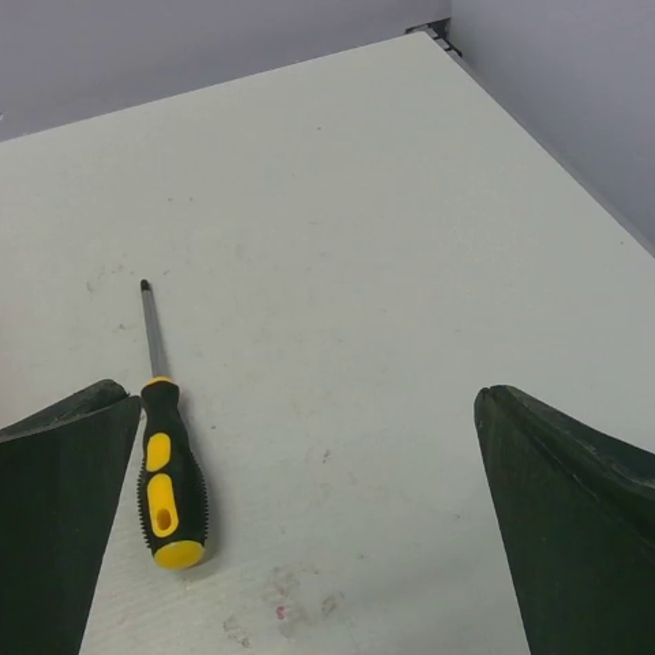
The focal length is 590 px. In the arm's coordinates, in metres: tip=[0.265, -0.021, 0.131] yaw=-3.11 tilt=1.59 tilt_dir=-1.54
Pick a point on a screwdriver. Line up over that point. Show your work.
Screwdriver: at (172, 490)
Going straight down, the gripper lands at: (352, 575)
Gap right in the image ≈ -0.074 m
Gap up in the image ≈ 0.030 m
Image right, in the arm's axes = (cos(yaw), sin(yaw)) = (cos(-3.11), sin(-3.11)) = (-1.000, -0.032)
Image up, in the arm's axes = (-sin(yaw), cos(yaw)) = (0.032, -1.000)
Move = gap right × image right + gap up × image up = -0.074 × (-1.000, -0.032) + 0.030 × (0.032, -1.000) = (0.075, -0.028) m
New position = tip + move = (0.265, -0.021) + (0.075, -0.028) = (0.340, -0.049) m
Length of the move = √(0.075² + (-0.028)²) = 0.080 m
Lined up already (within 0.02 m)? 0.080 ≥ 0.02, so no
